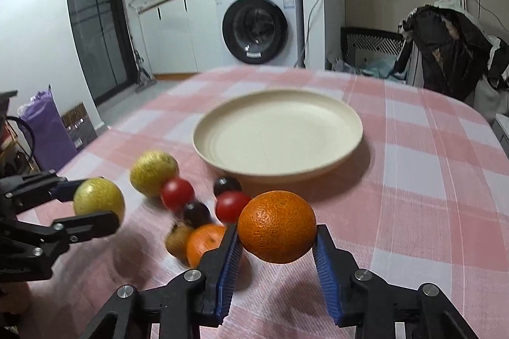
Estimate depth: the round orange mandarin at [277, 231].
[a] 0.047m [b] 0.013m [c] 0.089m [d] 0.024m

c

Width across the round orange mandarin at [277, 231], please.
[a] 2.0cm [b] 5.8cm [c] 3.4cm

c

